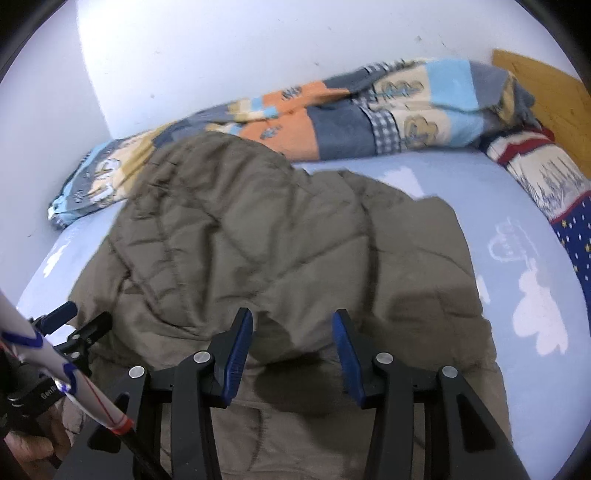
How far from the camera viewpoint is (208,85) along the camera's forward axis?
69.7 cm

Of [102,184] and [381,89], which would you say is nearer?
[381,89]

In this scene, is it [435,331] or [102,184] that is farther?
[102,184]

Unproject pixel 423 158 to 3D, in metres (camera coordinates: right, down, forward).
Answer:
(0.284, -0.208, 0.396)

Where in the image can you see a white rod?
(55, 373)

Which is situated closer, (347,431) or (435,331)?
(347,431)

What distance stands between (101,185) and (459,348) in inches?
33.75

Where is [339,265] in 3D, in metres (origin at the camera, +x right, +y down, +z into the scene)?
(0.027, 0.006, 0.127)

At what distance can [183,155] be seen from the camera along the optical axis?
185 mm

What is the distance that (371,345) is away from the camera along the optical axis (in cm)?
8.1

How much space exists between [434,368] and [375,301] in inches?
2.78

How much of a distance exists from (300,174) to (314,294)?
10.9 centimetres

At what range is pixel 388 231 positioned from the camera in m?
0.207

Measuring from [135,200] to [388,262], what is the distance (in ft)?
0.783

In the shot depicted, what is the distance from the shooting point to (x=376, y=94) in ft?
1.394

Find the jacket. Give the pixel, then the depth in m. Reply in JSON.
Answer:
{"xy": [259, 240], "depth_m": 0.146}

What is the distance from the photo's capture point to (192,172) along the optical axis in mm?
178

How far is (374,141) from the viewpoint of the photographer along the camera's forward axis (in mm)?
390

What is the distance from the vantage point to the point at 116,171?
499 millimetres
